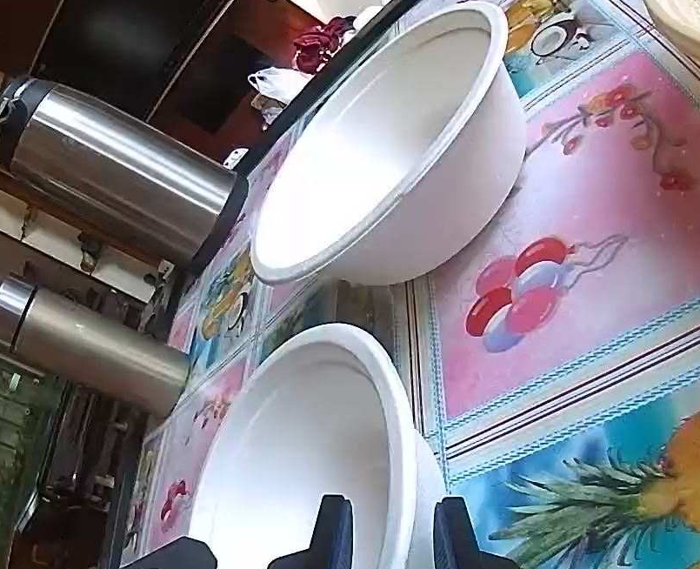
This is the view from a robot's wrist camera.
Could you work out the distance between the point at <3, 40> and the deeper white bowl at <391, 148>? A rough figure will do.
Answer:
Roughly 276 centimeters
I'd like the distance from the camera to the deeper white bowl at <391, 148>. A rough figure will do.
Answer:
Roughly 27 centimeters
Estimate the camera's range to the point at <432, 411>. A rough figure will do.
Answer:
Roughly 18 centimeters
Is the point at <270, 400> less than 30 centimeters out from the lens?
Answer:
Yep
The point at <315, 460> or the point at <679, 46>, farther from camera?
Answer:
The point at <315, 460>
